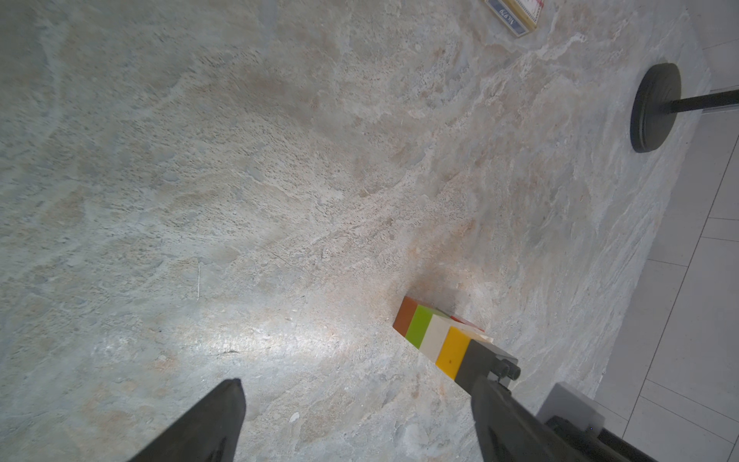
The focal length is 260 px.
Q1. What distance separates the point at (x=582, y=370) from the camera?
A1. About 49.2cm from the camera.

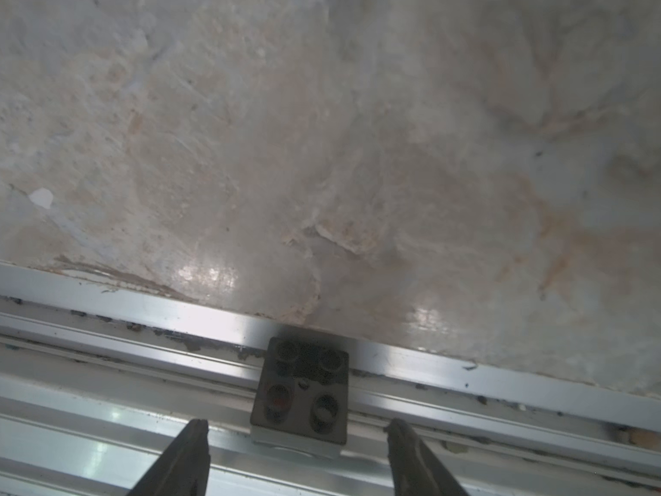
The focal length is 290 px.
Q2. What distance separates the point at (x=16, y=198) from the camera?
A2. About 8.9cm from the camera.

